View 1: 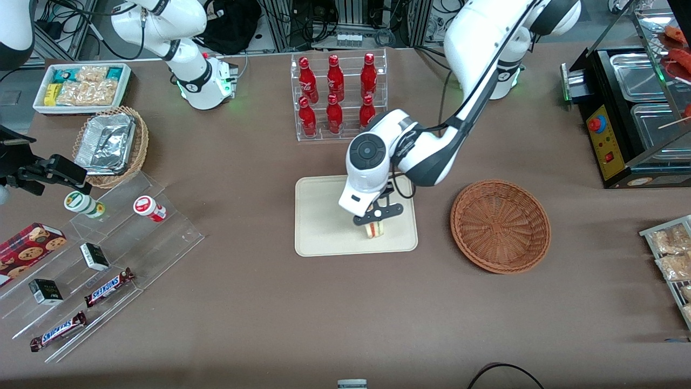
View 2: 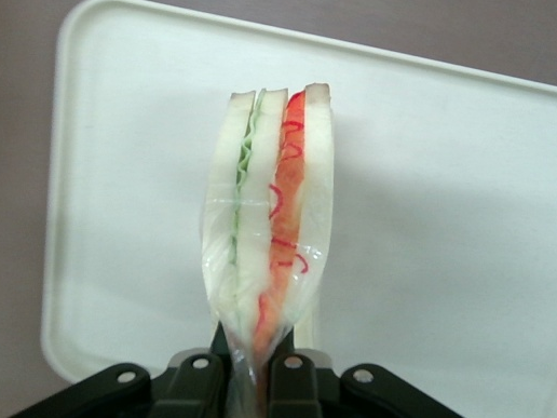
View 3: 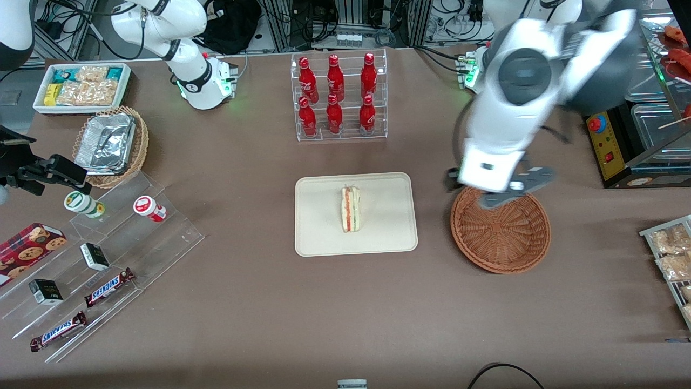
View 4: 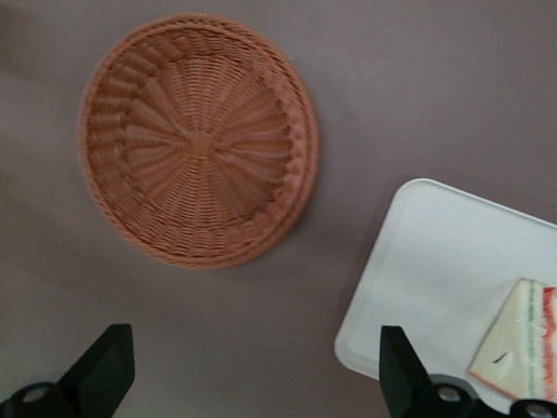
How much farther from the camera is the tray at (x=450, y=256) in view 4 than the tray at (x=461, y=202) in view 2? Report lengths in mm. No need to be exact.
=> 243 mm
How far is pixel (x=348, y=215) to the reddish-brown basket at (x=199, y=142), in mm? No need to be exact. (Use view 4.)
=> 207 mm
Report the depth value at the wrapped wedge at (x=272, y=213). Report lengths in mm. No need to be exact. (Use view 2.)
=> 140 mm
